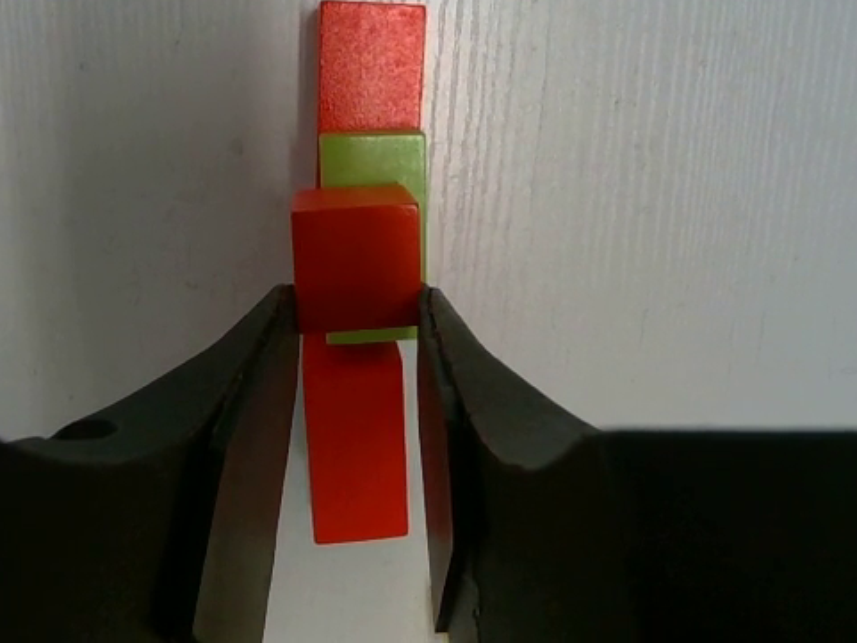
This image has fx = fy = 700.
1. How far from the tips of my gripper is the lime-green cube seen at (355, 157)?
About 33 mm straight-line.
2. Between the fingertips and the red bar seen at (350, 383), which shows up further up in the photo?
The fingertips are further up in the photo.
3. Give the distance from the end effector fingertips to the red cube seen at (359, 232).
I'd put it at 20 mm.
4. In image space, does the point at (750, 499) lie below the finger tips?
Yes.
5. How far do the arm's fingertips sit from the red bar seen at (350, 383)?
I'd put it at 28 mm.
